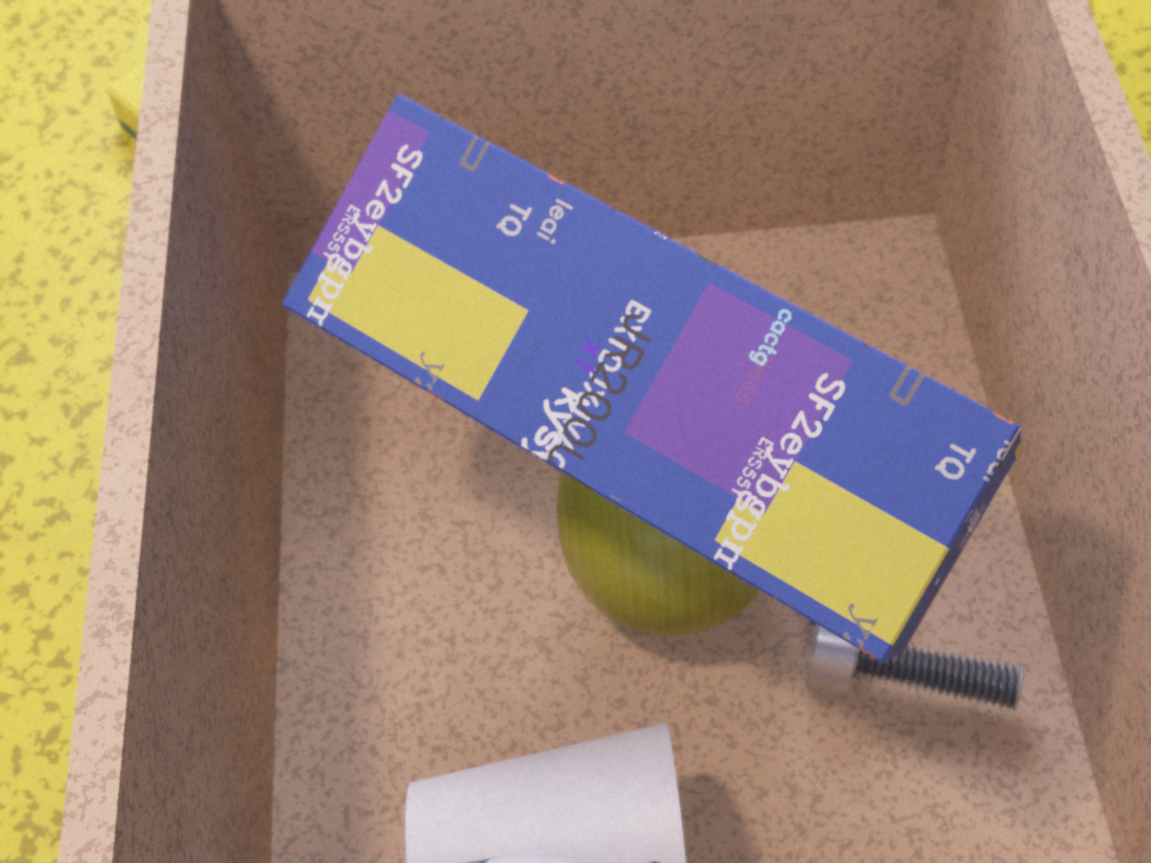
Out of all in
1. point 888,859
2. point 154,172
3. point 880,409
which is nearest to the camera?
point 880,409

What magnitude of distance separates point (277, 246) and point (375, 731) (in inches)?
8.39

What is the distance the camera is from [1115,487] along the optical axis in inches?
19.12

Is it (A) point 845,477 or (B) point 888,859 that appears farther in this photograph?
(B) point 888,859

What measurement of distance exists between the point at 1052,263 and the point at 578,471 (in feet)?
0.623

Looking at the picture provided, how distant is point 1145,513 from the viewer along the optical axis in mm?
463

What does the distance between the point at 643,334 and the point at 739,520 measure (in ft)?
0.189

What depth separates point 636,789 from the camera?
0.465m

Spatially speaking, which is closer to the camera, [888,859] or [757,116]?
[888,859]

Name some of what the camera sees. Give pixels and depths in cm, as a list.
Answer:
- box [657, 378]: 43.8 cm

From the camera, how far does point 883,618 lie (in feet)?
1.362

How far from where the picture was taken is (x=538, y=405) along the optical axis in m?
0.446

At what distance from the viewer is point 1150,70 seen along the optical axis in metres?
0.728

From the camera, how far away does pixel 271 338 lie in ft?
2.046

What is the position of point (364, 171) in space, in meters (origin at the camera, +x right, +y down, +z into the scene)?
(-0.062, -0.076, 0.467)

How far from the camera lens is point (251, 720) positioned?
1.709ft

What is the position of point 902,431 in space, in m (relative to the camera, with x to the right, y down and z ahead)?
(0.086, 0.000, 0.418)

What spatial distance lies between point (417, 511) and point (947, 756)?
0.213 meters
